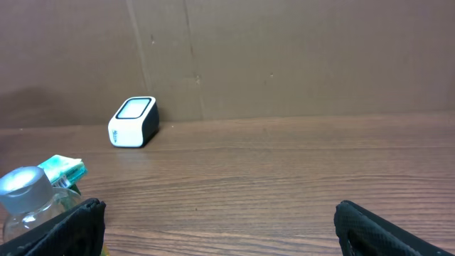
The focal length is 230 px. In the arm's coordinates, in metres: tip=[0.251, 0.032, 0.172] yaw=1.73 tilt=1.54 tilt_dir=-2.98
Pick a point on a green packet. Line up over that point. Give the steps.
Green packet: at (65, 170)
Going straight down, the gripper lands: below the picture
Offset right in the picture ~ -0.206 m
Offset up in the picture ~ 0.159 m
Picture right, in the arm's axes = (cos(yaw), sin(yaw)) = (cos(1.73), sin(1.73)) = (-0.159, 0.987)
Picture up, in the arm's axes = (-sin(yaw), cos(yaw)) = (-0.987, -0.159)
Move = offset right * picture right + offset up * picture up = -0.206 * (-0.159, 0.987) + 0.159 * (-0.987, -0.159) = (-0.124, -0.229) m
Target = tip + move = (0.251, 0.032) + (-0.124, -0.229) = (0.127, -0.197) m
Distance to move = sqrt((-0.124)**2 + (-0.229)**2) = 0.260 m
Already lined up (within 0.02 m)? 0.260 >= 0.02, so no
